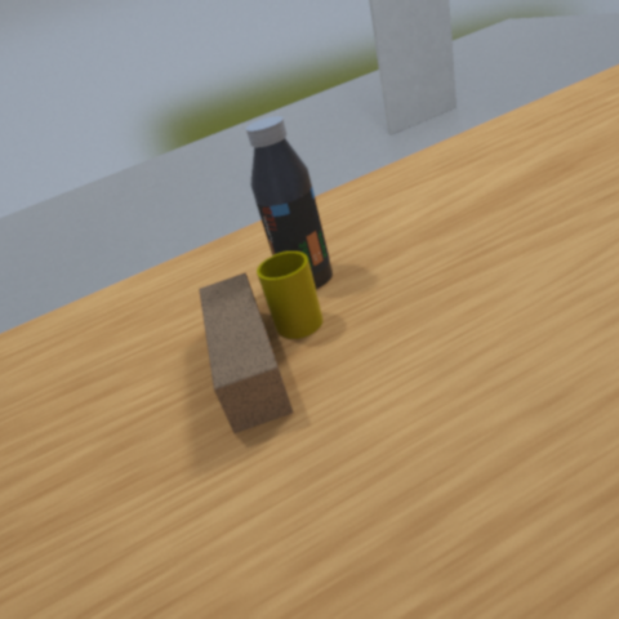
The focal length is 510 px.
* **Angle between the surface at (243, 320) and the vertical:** 90 deg
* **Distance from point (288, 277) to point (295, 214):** 7 cm
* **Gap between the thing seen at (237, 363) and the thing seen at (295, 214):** 3 cm
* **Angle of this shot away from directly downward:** 56 deg
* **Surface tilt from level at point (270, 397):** 90 deg
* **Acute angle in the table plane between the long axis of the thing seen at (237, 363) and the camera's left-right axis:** 75 deg
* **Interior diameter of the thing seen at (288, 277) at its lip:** 4 cm
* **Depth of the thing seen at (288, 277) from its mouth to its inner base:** 5 cm
